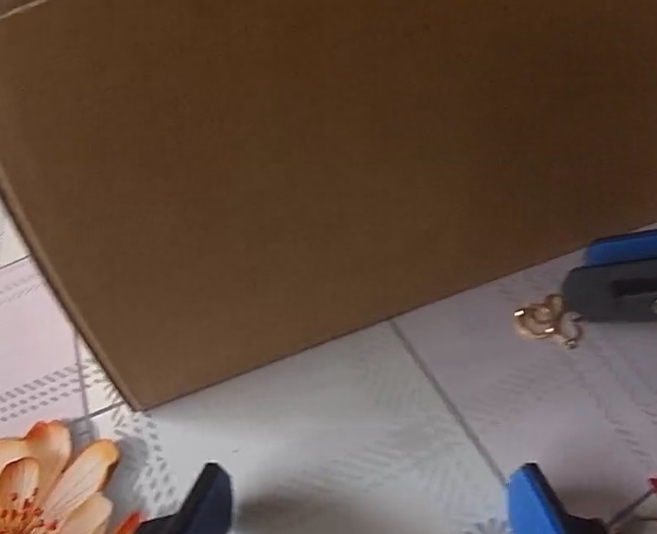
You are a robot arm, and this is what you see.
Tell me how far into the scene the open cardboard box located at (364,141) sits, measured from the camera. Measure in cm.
Roughly 10.6 centimetres.
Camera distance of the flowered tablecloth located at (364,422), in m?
Roughly 0.132 metres.
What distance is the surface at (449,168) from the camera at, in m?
Roughly 0.121 metres.
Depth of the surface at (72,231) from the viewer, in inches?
Roughly 3.7 inches.
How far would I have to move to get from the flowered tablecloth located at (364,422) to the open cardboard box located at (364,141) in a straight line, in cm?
Roughly 7.3 centimetres.
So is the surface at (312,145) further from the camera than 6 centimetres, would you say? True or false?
True.
